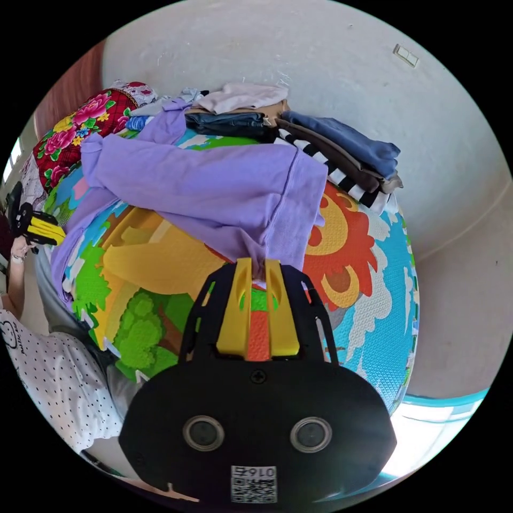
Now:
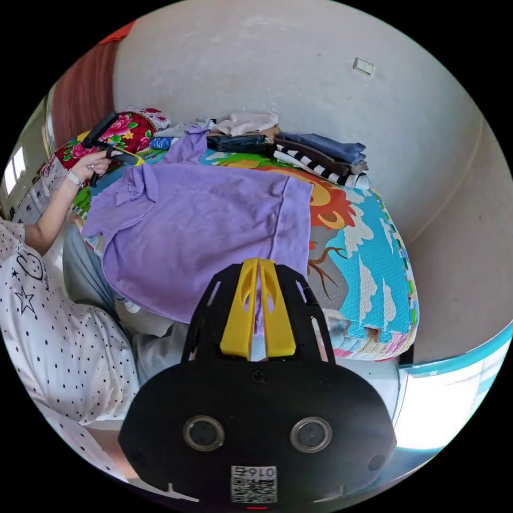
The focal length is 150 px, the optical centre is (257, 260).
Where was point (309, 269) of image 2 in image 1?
hidden
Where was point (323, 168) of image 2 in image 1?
[343, 174]
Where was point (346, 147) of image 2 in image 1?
[377, 148]
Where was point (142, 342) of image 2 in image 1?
[115, 381]
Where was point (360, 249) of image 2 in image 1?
[366, 341]
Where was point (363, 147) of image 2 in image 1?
[398, 151]
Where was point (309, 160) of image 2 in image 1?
[325, 159]
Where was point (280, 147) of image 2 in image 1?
[285, 134]
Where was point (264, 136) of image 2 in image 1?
[262, 115]
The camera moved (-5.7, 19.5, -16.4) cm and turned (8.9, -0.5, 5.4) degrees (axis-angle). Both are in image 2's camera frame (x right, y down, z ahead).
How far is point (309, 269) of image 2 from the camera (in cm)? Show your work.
In image 1: hidden, so can't triangulate
Depth ~ 30.7 cm
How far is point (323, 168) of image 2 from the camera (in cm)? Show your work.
In image 1: (343, 174)
Lens distortion: too large to triangulate
Depth ~ 57.2 cm
